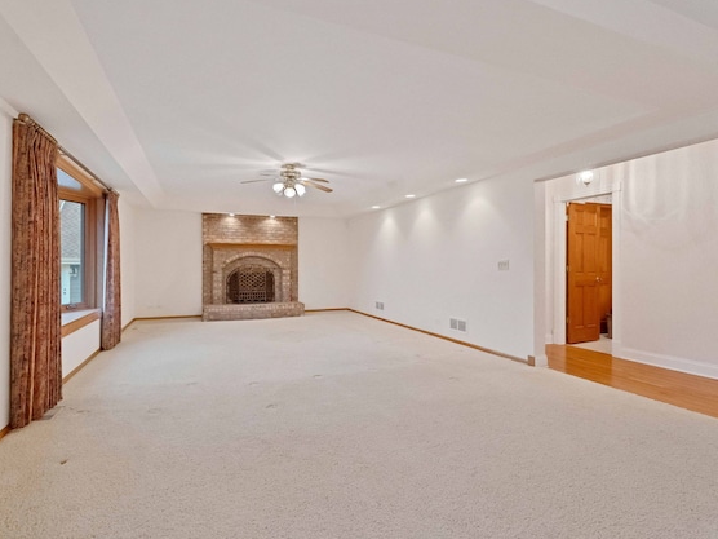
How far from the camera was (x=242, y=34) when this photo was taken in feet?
6.81

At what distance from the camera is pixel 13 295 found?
2.61 meters

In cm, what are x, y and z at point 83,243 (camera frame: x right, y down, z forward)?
(-377, -35, 502)

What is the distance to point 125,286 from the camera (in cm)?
692

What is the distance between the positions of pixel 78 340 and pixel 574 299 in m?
6.73

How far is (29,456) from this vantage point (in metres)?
2.25

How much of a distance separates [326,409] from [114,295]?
3.88m

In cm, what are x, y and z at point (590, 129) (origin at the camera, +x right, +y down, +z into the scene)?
(207, -125, 345)

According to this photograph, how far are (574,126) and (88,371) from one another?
5539 mm

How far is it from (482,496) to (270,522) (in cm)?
106

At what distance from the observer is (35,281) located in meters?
2.77

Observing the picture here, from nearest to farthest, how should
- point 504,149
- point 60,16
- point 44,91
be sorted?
point 60,16 → point 44,91 → point 504,149

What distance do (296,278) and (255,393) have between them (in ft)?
19.7

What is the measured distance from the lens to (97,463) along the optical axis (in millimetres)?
2186

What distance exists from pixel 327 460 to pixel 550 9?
2.56m

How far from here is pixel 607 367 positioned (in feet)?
14.9

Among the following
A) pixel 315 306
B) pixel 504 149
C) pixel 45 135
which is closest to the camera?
pixel 45 135

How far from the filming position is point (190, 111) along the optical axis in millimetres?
3140

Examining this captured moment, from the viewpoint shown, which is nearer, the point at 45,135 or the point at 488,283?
the point at 45,135

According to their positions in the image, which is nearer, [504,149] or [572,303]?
[504,149]

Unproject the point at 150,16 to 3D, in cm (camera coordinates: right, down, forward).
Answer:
(-107, -129, 189)

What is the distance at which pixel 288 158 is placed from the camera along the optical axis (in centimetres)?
454

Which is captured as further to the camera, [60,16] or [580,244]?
[580,244]
